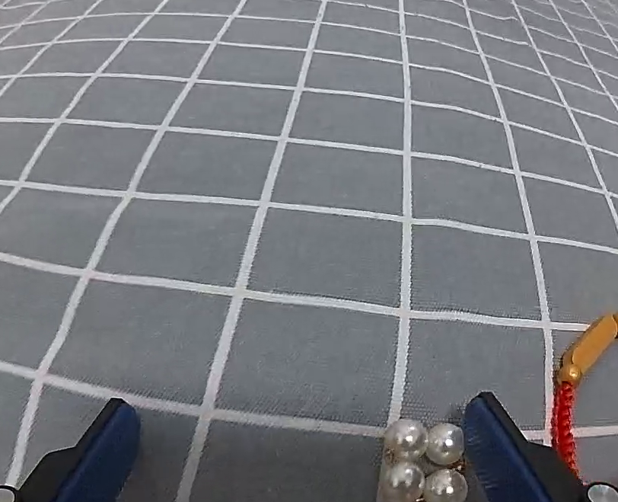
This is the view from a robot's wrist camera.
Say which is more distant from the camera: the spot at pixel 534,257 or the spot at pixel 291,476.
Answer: the spot at pixel 534,257
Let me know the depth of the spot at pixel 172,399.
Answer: approximately 116 mm
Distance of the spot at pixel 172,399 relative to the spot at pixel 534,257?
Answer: approximately 132 mm
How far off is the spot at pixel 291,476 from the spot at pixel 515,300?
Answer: approximately 92 mm
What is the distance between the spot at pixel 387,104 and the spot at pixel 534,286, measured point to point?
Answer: approximately 105 mm
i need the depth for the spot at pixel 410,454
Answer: approximately 107 mm
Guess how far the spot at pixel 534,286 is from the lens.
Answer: approximately 149 mm
